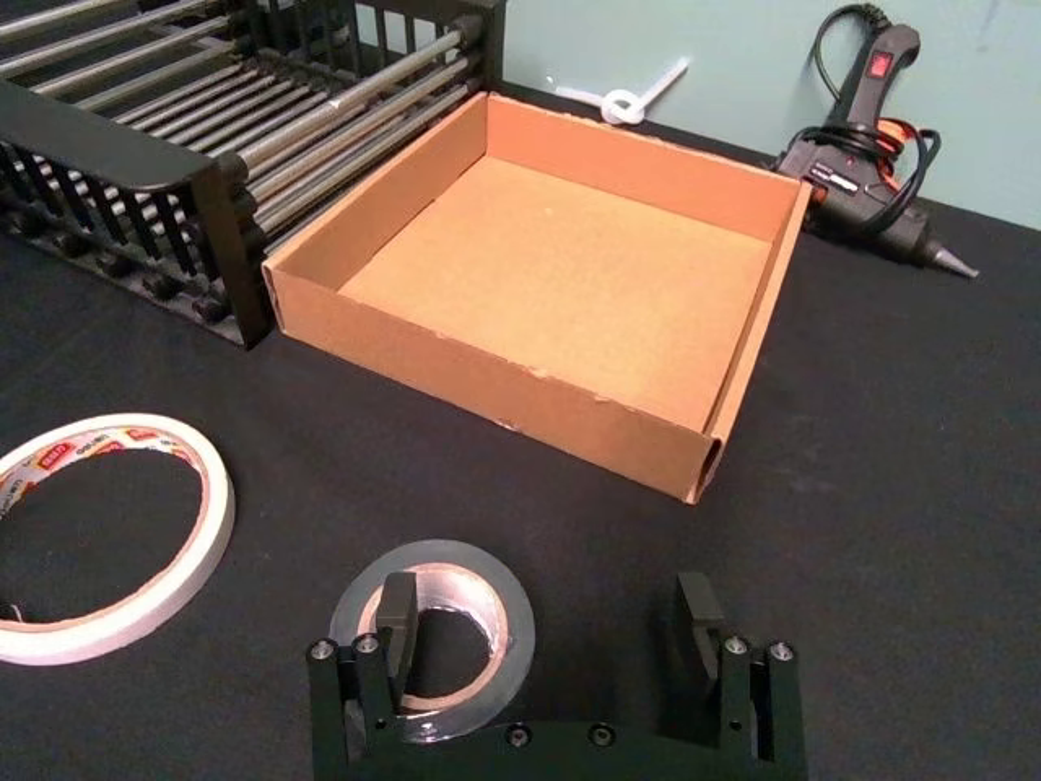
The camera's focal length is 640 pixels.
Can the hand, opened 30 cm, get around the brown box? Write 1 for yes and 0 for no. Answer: 1
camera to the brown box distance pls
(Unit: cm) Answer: 33.7 cm.
